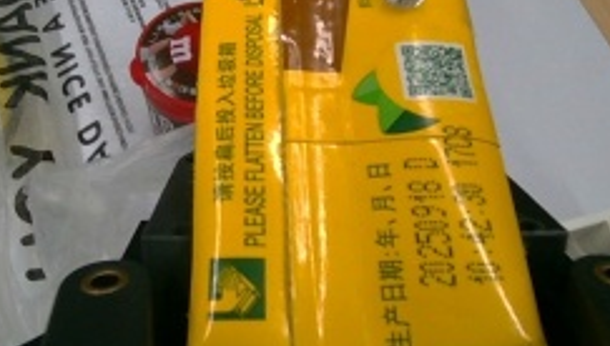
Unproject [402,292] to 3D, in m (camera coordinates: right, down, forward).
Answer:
(0.012, 0.015, 0.071)

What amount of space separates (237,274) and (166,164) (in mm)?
179

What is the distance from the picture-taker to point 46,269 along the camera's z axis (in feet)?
0.702

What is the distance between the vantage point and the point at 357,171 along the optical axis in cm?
7.7

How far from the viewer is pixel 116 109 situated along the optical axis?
0.325m

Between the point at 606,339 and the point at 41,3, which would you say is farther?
the point at 41,3

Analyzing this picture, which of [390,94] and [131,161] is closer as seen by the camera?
[390,94]

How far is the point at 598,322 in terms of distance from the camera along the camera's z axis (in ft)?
0.214

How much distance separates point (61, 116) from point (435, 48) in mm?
286

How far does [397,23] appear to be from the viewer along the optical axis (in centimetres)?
8.7

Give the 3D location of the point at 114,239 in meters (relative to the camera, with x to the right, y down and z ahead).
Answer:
(-0.084, 0.029, 0.236)

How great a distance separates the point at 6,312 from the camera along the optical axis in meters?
0.201

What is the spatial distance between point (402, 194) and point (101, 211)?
196 millimetres

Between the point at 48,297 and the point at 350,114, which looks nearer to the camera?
the point at 350,114

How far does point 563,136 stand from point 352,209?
1.077 ft

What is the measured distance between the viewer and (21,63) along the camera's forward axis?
11.67 inches

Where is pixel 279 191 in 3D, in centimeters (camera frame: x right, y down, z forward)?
(-0.4, 0.3, 7.6)

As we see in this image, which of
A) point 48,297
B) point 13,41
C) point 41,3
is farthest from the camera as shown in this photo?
point 41,3

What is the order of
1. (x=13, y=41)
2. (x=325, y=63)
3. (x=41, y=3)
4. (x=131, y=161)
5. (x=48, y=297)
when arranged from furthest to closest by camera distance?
(x=41, y=3)
(x=13, y=41)
(x=131, y=161)
(x=48, y=297)
(x=325, y=63)

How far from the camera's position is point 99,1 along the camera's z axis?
35.5cm

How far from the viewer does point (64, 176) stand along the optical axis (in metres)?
0.243

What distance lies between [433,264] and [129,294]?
39 mm
